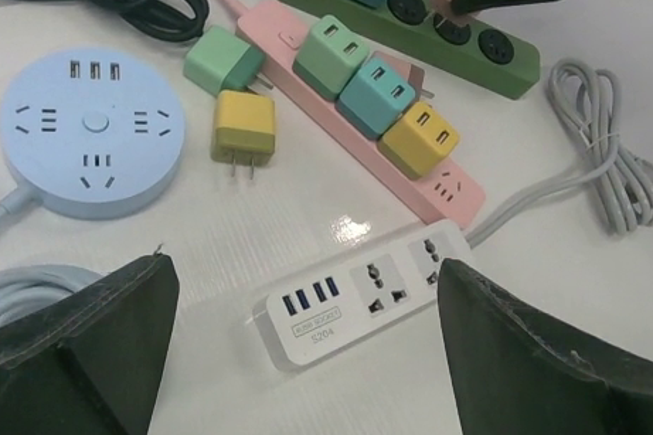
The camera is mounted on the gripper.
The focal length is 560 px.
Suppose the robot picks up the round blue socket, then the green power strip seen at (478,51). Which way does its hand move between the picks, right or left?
Right.
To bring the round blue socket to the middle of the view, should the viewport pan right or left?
Left.
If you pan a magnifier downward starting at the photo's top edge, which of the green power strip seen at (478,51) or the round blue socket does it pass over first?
The green power strip.
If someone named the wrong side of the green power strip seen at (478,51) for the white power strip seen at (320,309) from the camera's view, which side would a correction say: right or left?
Left.
